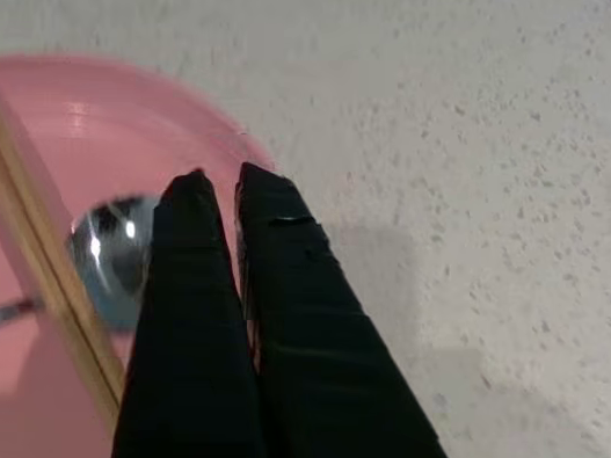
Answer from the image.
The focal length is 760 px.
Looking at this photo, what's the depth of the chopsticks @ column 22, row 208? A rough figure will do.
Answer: around 27 cm
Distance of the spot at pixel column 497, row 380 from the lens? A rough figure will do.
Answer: around 31 cm
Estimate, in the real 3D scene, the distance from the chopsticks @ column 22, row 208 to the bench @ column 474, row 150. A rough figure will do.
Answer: around 20 cm
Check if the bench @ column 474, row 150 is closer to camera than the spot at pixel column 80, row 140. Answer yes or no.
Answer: no
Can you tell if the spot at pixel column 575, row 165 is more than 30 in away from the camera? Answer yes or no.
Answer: no
